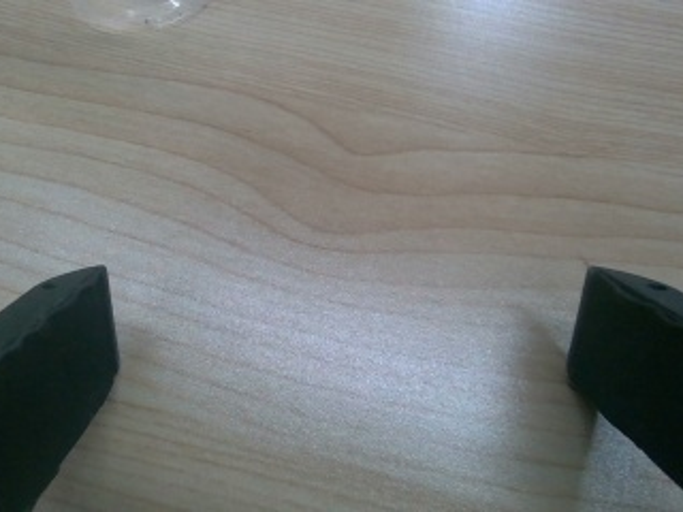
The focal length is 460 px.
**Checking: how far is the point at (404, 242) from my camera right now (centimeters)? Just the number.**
11.1

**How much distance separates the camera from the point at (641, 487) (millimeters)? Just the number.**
91

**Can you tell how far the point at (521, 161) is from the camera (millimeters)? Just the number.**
124

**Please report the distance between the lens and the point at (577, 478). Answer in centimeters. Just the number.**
9.1

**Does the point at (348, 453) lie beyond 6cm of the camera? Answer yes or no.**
Yes

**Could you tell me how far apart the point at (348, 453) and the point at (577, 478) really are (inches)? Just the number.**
1.7

